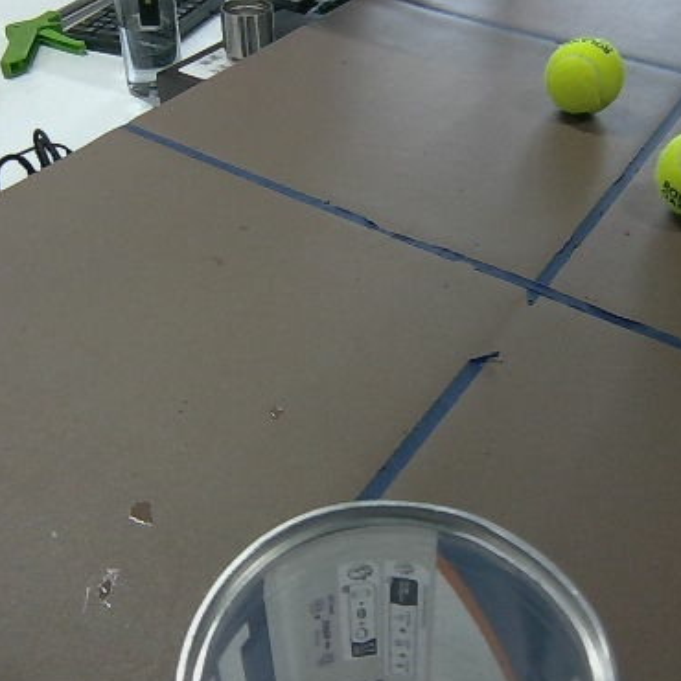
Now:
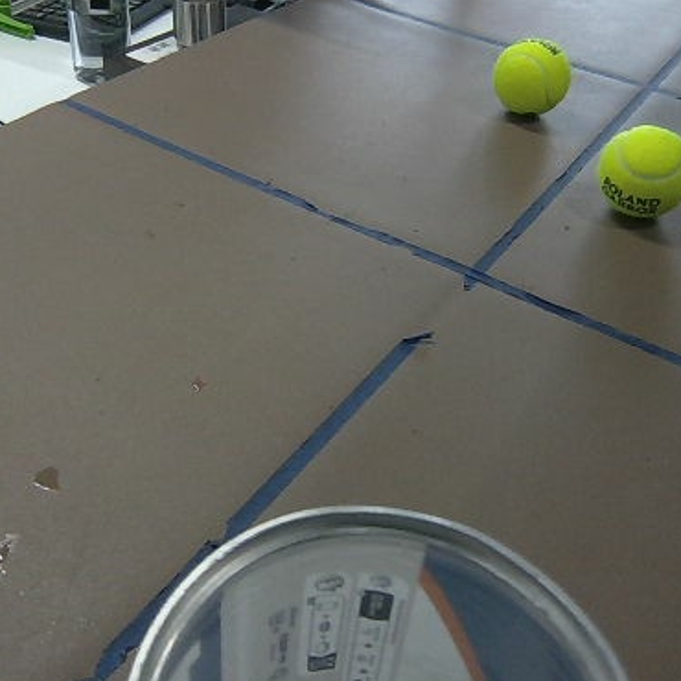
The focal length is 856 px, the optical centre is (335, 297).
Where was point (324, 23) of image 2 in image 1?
[372, 27]
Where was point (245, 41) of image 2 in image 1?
[295, 51]
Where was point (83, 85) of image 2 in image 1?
[139, 102]
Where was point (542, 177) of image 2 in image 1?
[599, 181]
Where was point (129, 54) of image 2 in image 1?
[182, 69]
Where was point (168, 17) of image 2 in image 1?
[215, 25]
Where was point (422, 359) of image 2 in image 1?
[490, 379]
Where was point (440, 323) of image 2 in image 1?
[506, 340]
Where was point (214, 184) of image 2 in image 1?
[275, 205]
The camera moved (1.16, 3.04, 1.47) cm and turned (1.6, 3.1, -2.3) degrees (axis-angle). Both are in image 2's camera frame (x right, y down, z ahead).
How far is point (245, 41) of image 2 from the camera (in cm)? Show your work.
In image 1: (295, 51)
Lens distortion: small
Without the rotation = (295, 51) rotated by (-1.6, -3.1, 2.3) degrees = (258, 74)
Shift in y = 74 - 41 = 33 px
Pixels from centre = 74 - 297 = -223 px
Depth = (focal length * move down - pixels from centre * move ahead) / shift = (856 * 3.04 - (-223) * 1.47) / 33 = (2602.24 - (-327.81)) / 33 = 2930.05 / 33 = 88.8 cm
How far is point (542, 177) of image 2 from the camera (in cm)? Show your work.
In image 1: (599, 181)
Lens distortion: small
Without the rotation = (599, 181) rotated by (-1.6, -3.1, 2.3) degrees = (552, 216)
Shift in y = 216 - 177 = 39 px
Pixels from centre = 216 - 297 = -81 px
Depth = (focal length * move down - pixels from centre * move ahead) / shift = (856 * 3.04 - (-81) * 1.47) / 39 = (2602.24 - (-119.07)) / 39 = 2721.31 / 39 = 69.8 cm
